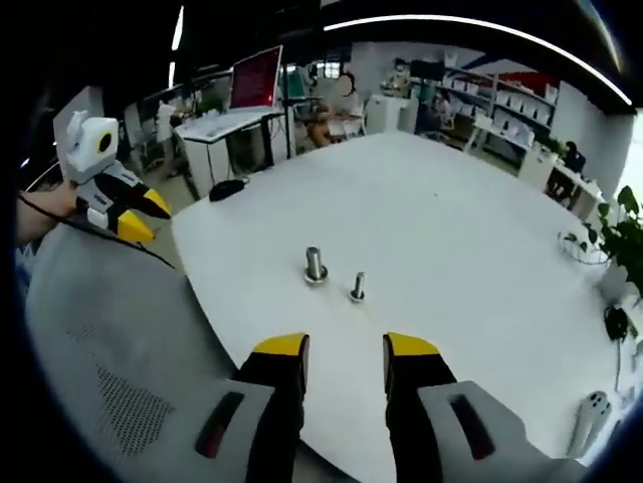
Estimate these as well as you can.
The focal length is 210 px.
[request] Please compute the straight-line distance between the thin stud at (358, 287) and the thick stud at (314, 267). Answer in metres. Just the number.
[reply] 0.07
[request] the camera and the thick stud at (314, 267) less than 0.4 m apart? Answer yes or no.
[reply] Yes
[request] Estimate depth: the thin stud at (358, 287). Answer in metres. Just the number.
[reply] 0.29
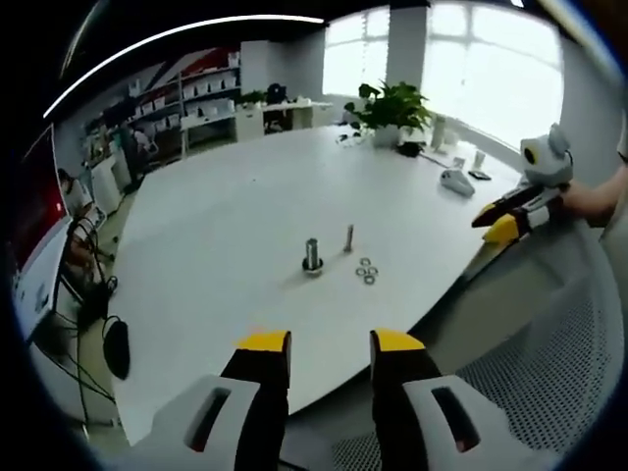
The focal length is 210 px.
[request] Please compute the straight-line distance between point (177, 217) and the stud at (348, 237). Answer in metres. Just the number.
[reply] 0.47
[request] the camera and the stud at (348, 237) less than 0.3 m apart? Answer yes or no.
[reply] No
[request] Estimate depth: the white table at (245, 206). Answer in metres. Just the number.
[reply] 0.51
